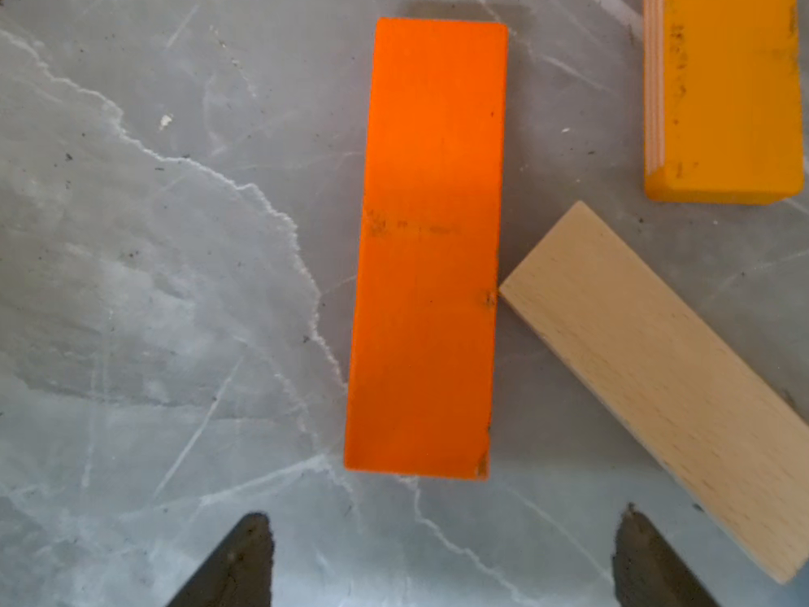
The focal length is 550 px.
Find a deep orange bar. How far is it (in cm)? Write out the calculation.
Location: (424, 249)
Edges: (359, 245), (497, 252)
Size in pixels = √((497 - 359)² + (252 - 245)²) = 138 px
Actual size ≈ 2.8 cm
Distance from the camera = focal length · actual size / size in pixels = 550 · 2.8 / 138 = 11.2 cm
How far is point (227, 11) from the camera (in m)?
0.139
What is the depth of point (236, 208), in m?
0.132
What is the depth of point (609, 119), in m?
0.135
